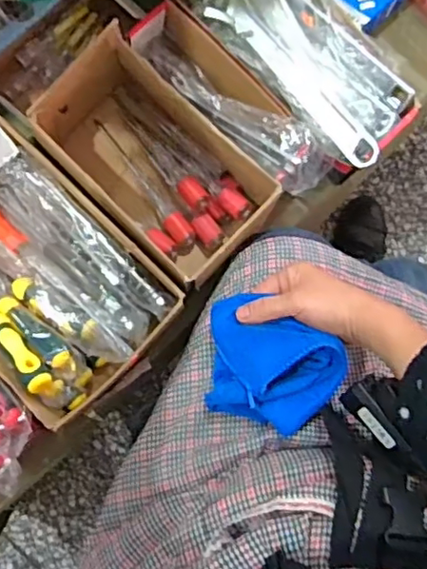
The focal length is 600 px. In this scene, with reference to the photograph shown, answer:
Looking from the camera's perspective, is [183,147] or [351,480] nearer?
[351,480]

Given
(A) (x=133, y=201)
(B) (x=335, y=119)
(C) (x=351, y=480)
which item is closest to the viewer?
(C) (x=351, y=480)

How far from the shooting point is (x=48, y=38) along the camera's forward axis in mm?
658

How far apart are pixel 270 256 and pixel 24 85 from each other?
328 millimetres

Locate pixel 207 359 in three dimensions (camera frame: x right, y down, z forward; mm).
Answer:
(-5, 69, 544)

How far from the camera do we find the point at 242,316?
0.524 meters

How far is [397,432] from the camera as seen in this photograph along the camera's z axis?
0.459 m

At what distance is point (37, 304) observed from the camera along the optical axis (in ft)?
1.959

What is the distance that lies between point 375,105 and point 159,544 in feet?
1.533

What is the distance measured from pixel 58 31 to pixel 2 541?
83.8 centimetres

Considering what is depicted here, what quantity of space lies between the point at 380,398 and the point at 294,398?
0.238 ft

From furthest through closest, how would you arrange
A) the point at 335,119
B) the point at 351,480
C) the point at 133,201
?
1. the point at 133,201
2. the point at 335,119
3. the point at 351,480

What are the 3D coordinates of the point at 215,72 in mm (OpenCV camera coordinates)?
(2, -222, 649)

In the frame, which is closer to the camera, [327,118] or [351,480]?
[351,480]

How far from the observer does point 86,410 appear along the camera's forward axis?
571mm

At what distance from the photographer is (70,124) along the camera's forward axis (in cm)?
64.4

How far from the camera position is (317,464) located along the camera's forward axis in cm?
47.1

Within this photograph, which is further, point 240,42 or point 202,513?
point 240,42

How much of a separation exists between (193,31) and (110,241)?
237mm

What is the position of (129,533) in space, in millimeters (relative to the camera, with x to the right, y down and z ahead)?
(-72, 213, 497)

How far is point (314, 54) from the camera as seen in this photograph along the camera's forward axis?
618 mm

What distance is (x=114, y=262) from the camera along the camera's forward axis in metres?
0.605

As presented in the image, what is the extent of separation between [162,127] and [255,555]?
1.490 feet
